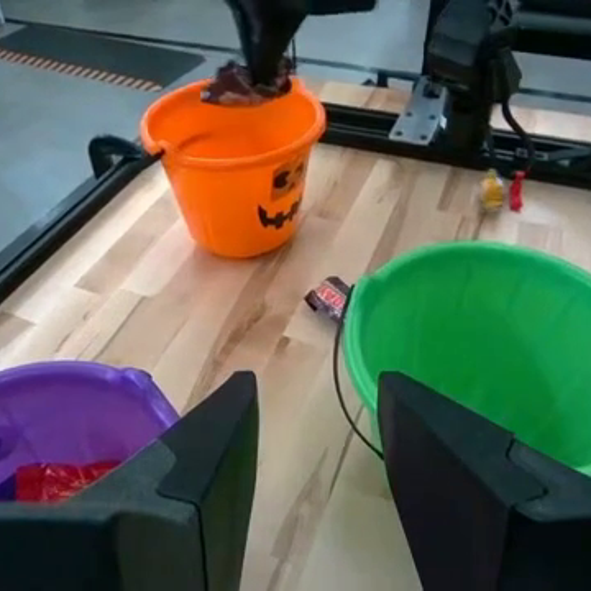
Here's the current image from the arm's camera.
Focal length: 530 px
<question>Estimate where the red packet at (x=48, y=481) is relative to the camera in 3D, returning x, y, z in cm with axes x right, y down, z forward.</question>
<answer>(-13.7, 11.2, 32.6)</answer>
